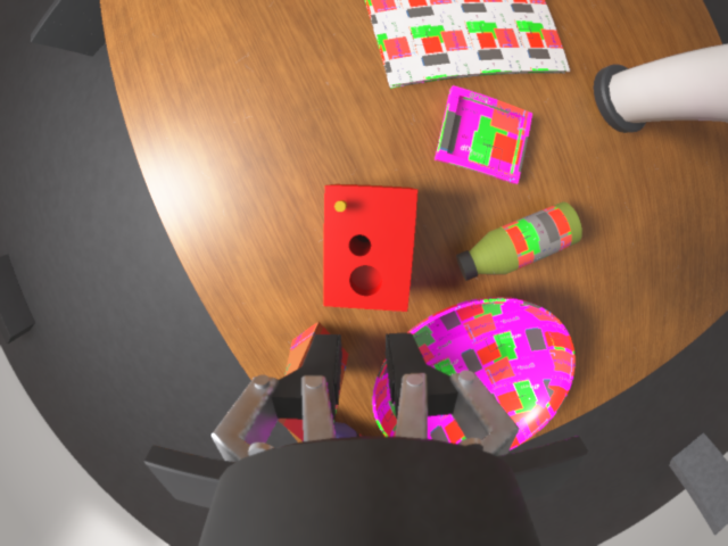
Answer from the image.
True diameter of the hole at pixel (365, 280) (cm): 3.0 centimeters
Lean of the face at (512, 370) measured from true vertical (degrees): 65 degrees
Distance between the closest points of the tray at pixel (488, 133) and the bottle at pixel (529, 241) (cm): 3.6 centimeters
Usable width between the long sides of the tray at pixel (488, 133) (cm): 6.5 centimeters
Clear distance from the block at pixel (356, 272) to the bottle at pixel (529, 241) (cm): 5.0 centimeters
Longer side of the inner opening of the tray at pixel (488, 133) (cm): 7.5 centimeters
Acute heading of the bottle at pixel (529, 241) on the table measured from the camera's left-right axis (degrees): 24 degrees
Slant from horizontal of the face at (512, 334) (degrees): 28 degrees
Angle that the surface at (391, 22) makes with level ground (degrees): 0 degrees
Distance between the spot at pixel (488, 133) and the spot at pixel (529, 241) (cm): 12.0 centimeters
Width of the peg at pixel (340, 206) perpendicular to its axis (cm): 0.9 centimeters
